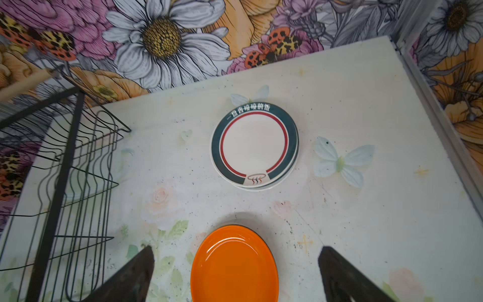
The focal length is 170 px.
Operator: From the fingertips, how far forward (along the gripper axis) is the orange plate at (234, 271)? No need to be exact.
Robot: 5 in
